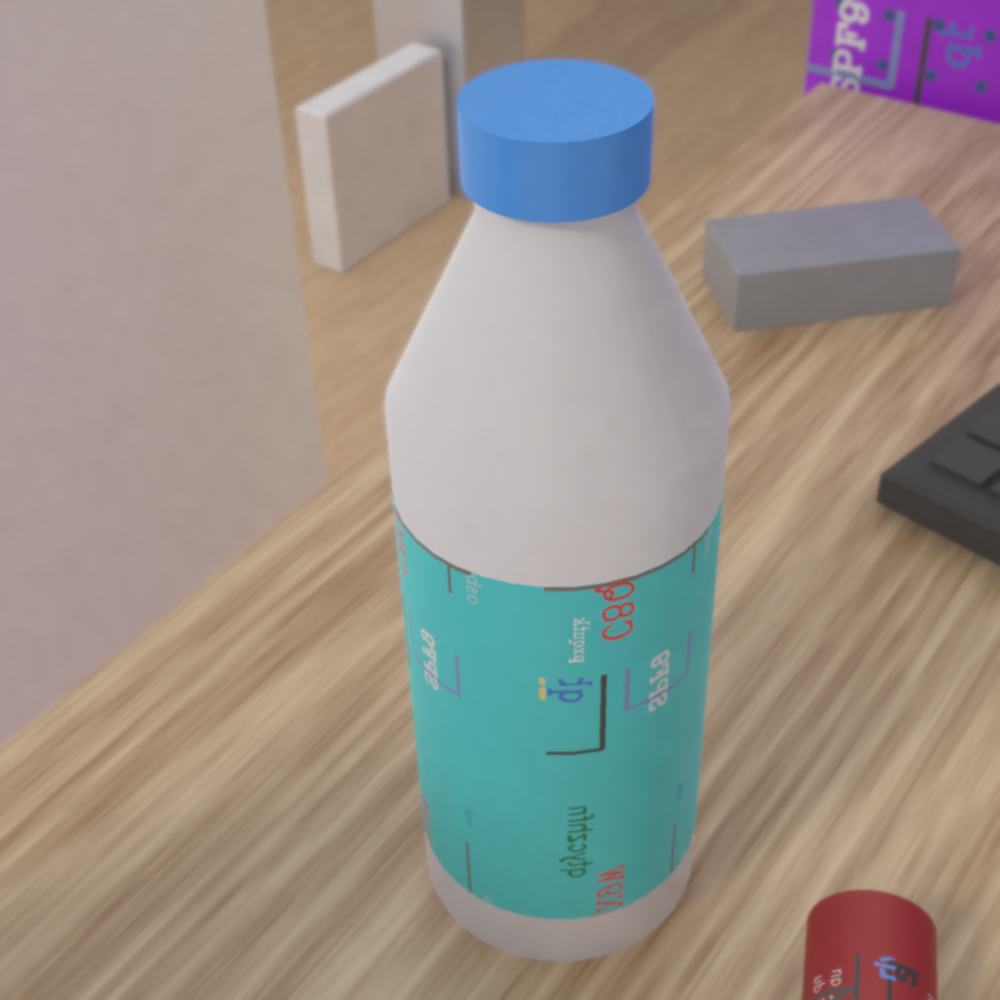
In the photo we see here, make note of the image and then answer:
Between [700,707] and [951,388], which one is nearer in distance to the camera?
[700,707]

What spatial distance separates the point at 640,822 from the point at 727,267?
256 mm

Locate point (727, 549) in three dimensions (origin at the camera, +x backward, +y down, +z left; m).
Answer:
(-0.420, 0.014, -0.064)

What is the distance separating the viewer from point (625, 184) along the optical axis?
224 millimetres

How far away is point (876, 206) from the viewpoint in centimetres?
52.3

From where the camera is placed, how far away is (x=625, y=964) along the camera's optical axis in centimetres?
31.7

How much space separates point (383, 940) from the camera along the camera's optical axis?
32.3 cm

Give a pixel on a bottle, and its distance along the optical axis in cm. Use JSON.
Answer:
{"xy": [558, 526], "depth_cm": 24.2}

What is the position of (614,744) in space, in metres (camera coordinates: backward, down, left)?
(-0.277, 0.045, -0.021)

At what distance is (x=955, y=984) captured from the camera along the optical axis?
0.311 meters

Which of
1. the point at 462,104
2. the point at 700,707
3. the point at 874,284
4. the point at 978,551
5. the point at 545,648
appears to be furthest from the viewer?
the point at 874,284

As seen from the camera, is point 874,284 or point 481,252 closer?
point 481,252

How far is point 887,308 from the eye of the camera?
511 mm

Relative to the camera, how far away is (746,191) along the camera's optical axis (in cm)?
58.4

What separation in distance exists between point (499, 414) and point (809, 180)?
0.390m

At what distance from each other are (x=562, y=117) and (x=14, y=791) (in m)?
0.225

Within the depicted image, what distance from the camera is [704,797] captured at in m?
0.351

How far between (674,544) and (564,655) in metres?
0.028
